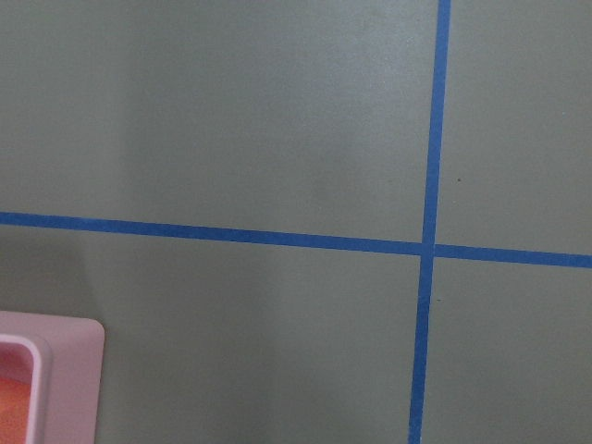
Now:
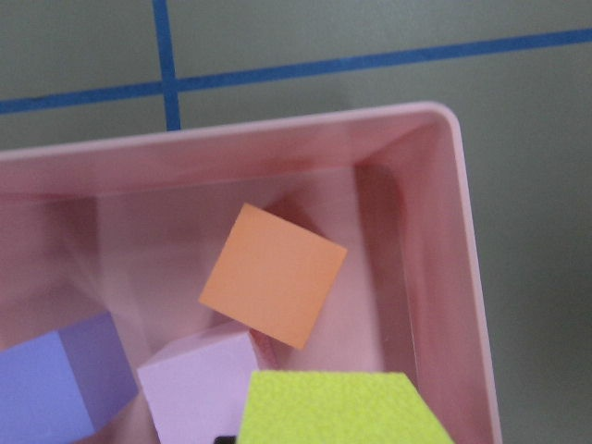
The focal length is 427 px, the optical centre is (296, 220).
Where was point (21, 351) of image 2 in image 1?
out of view
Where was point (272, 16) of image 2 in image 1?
[32, 182]
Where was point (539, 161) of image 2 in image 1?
[234, 357]
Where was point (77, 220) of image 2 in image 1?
out of view
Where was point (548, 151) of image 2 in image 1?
[245, 350]
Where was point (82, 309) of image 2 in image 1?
out of view
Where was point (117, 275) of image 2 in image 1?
out of view
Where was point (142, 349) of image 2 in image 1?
out of view
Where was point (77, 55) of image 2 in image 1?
out of view
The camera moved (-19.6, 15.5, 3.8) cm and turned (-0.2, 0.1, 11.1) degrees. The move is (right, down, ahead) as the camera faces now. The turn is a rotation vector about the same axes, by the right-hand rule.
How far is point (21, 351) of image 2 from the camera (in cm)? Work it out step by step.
In image 1: out of view, so can't triangulate
Depth by eye ≈ 22.4 cm
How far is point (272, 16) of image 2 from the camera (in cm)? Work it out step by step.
In image 1: (32, 182)
Lens distortion: small
Without the rotation = (32, 182) rotated by (0.2, -0.1, -11.1) degrees = (28, 232)
Shift in x = 28 - 272 = -244 px
Pixels from centre = 28 - 296 = -268 px
Depth = (focal length · move right - pixels from centre · move ahead) / shift = (427 · (-19.6) - (-268) · 3.8) / (-244) = (-8369.2 - (-1018.4)) / (-244) = -7350.8 / (-244) = 30.1 cm
